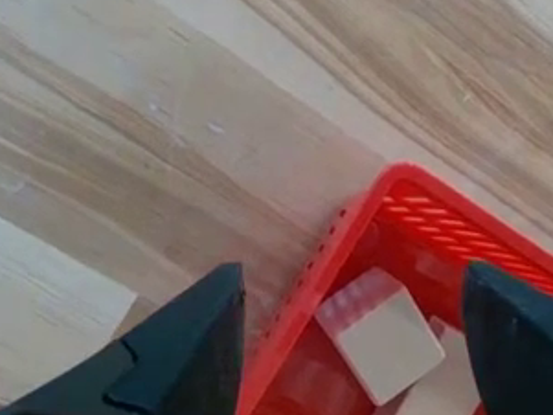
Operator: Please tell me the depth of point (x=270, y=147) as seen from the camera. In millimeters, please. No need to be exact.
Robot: 213
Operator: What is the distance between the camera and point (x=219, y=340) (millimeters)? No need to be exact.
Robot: 86
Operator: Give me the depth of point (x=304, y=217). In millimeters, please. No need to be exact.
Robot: 218
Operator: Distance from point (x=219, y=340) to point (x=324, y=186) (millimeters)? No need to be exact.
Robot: 137
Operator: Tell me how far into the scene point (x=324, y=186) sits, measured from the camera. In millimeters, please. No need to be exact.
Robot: 218
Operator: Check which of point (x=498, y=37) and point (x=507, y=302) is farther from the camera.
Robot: point (x=498, y=37)
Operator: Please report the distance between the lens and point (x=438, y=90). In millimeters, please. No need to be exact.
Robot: 220
